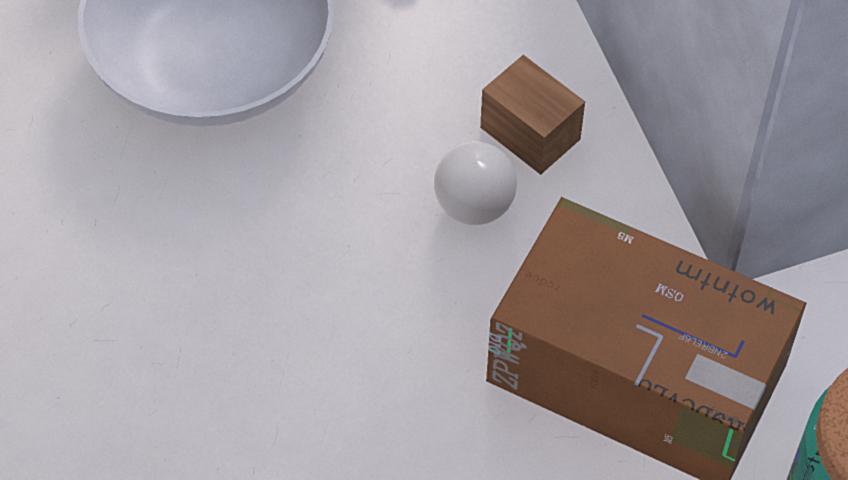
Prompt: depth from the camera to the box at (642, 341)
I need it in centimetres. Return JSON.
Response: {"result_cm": 95.5}

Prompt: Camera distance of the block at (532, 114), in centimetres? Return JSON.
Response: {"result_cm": 105.8}

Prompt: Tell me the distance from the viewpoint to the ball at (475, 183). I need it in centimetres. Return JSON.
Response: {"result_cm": 103.0}

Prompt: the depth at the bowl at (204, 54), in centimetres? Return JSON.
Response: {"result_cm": 111.6}

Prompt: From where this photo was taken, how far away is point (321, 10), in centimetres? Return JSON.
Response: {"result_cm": 110.0}

